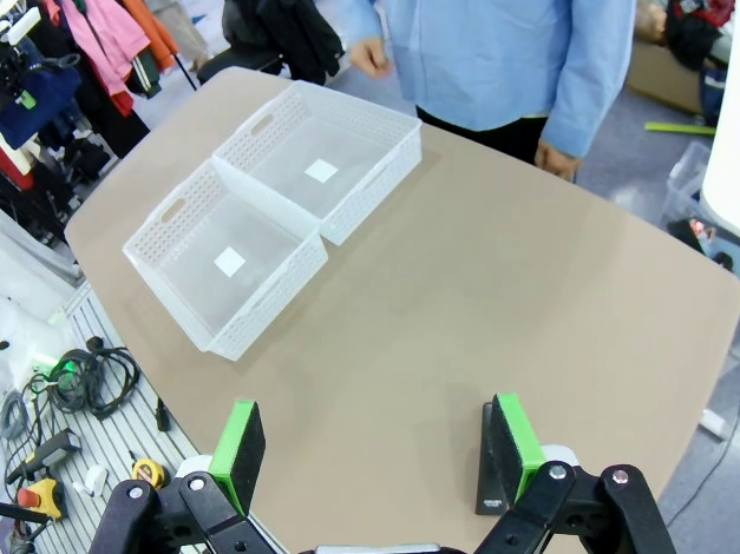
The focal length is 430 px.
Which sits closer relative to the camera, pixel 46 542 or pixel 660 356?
pixel 660 356

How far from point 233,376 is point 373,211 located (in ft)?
0.99

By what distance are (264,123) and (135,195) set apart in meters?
0.34

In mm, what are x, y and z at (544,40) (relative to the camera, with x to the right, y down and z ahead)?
(250, -340, 515)

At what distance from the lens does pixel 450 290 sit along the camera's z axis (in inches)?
20.49

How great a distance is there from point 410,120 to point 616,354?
413mm

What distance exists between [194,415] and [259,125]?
1.622 feet

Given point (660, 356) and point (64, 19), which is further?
point (64, 19)

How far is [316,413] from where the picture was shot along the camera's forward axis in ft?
1.59

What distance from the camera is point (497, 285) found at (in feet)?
1.67

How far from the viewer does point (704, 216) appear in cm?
127.7

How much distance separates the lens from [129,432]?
691 millimetres

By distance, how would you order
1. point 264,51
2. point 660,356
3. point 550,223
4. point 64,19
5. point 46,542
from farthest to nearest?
1. point 264,51
2. point 64,19
3. point 46,542
4. point 550,223
5. point 660,356

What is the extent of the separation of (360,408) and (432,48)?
539 mm

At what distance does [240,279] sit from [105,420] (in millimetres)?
456

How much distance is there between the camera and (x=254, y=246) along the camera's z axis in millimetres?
638

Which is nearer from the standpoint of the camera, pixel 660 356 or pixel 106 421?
pixel 660 356

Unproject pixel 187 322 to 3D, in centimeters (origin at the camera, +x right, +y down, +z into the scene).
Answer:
(-24.1, 5.9, 52.9)

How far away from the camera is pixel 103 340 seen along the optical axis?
815 millimetres

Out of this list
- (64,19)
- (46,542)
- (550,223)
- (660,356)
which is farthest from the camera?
(64,19)

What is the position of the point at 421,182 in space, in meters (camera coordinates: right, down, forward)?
(0.076, -0.140, 0.617)

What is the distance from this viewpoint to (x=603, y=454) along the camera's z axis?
377 millimetres

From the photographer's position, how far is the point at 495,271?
51.7 centimetres
